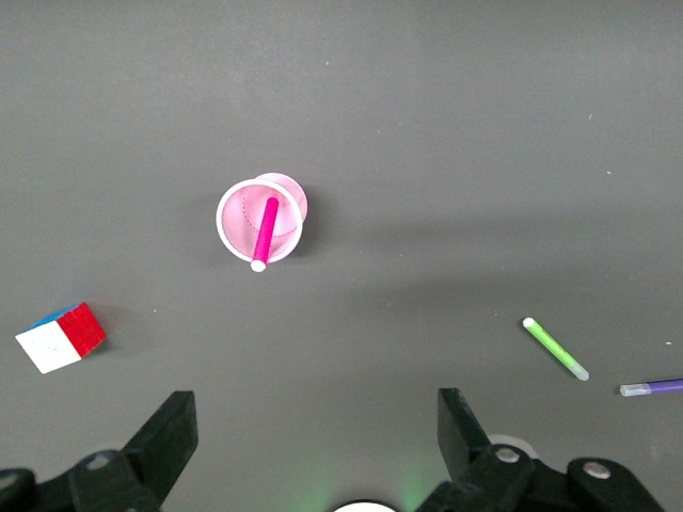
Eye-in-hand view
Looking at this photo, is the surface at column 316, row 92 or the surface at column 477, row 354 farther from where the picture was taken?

The surface at column 477, row 354.

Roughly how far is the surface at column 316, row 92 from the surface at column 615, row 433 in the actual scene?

66 cm.

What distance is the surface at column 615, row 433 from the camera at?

63 cm.

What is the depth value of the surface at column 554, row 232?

53 cm.

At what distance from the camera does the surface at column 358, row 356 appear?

59 cm.

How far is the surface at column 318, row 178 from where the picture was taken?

52 cm.

